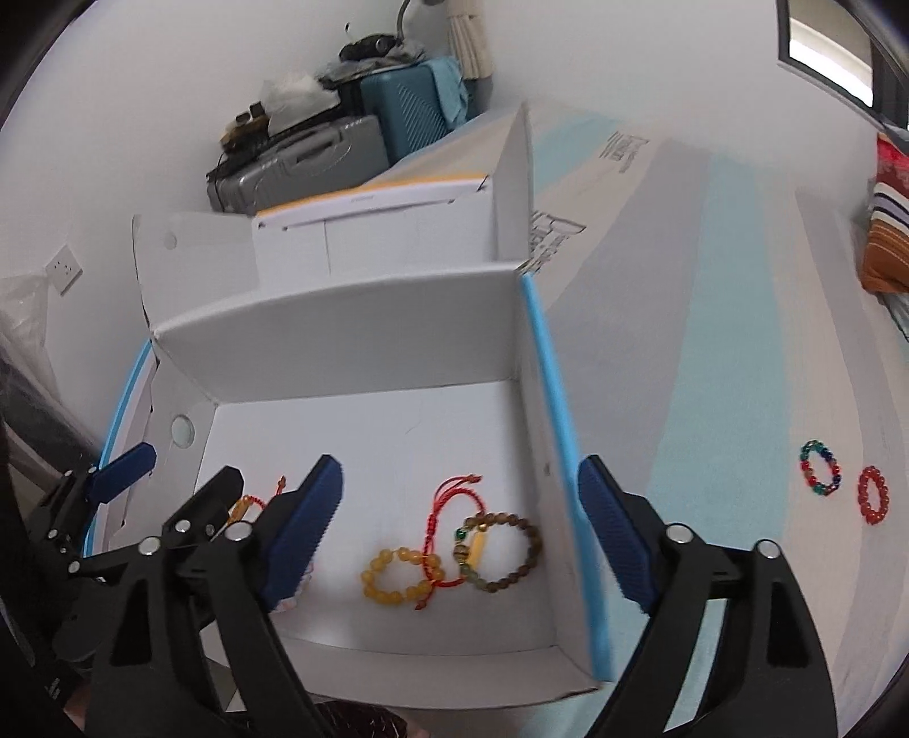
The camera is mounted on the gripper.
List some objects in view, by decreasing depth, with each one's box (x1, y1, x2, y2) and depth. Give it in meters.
1. gray suitcase: [208, 116, 389, 216]; 0.704 m
2. white plastic bag: [261, 73, 340, 136]; 0.569 m
3. white cardboard box: [113, 111, 605, 709]; 0.265 m
4. red string bracelet: [415, 475, 486, 610]; 0.250 m
5. brown bead bracelet: [453, 513, 543, 593]; 0.219 m

